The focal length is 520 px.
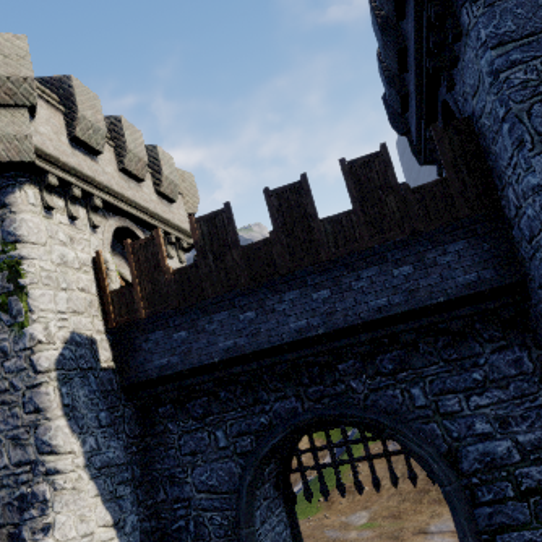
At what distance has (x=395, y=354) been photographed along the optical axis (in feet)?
40.4

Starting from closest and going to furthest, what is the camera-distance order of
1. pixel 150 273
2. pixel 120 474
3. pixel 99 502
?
1. pixel 99 502
2. pixel 120 474
3. pixel 150 273

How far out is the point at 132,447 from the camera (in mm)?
13070

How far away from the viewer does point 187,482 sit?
13056 millimetres

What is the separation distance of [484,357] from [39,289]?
10.1 metres

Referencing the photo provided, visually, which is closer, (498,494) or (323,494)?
(498,494)

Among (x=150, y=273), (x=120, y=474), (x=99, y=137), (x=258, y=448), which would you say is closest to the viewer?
(x=120, y=474)

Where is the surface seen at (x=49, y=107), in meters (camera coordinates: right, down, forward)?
(-5.92, -4.28, 13.50)

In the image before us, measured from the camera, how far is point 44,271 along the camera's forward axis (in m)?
11.9

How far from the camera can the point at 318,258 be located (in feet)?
40.7

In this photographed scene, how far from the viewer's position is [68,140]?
13.9m

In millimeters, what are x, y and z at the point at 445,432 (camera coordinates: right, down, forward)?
(3776, 3615, 11778)

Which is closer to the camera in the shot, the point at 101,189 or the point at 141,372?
the point at 141,372

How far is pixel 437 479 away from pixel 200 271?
7222 millimetres

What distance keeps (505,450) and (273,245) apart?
264 inches

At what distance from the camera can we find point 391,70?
678 inches

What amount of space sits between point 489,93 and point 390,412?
683cm

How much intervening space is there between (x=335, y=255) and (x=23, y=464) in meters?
8.50

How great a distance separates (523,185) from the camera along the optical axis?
9.67m

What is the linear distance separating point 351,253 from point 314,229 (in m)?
1.04

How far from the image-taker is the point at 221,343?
12.9m

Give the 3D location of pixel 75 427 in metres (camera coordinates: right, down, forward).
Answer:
(-4.43, 3.55, 11.03)

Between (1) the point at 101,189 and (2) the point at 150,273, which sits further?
(1) the point at 101,189
